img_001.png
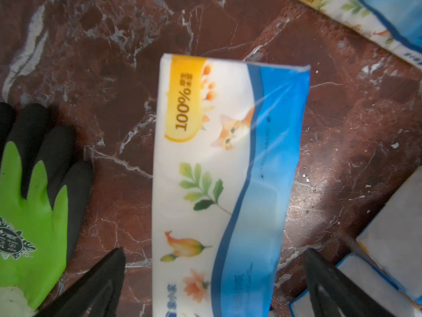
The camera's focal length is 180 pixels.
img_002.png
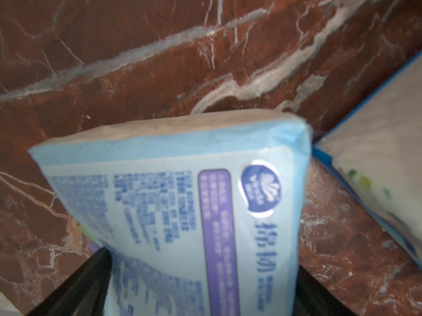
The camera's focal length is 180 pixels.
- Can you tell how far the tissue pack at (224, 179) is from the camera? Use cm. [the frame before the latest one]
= 8.1
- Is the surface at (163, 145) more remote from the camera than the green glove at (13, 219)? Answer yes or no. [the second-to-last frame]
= no
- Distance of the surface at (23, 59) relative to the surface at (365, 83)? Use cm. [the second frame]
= 19.9
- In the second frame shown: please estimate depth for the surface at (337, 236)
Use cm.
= 12.5
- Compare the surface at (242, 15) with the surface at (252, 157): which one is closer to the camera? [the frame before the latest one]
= surface at (252, 157)
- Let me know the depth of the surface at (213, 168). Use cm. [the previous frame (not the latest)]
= 8.0
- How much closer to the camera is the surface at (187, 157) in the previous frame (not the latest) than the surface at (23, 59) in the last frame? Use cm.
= 2.2
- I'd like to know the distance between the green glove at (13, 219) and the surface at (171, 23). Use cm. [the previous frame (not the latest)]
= 22.0
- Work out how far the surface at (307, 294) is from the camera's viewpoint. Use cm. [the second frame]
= 6.9
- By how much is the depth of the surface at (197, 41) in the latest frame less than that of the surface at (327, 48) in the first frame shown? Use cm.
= 5.4
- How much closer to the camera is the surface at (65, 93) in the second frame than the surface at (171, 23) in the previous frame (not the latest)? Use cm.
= 4.5
